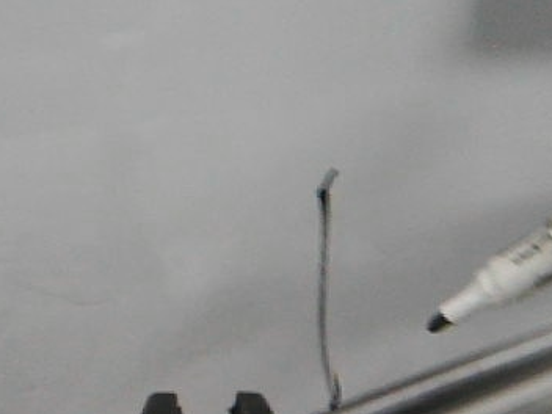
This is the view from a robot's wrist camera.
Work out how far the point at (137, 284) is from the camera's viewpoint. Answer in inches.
13.5 inches
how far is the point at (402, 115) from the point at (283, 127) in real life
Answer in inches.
2.8 inches
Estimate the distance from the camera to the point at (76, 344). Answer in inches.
13.2 inches
